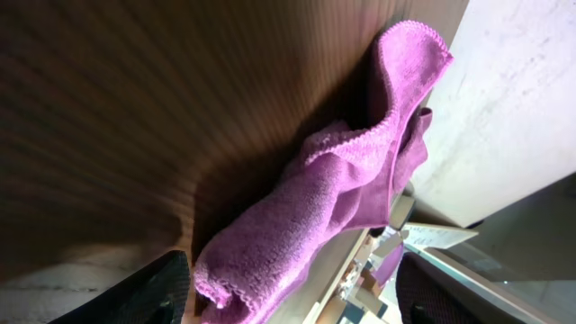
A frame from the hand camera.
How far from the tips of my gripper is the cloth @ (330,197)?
It measures 4.8 cm.
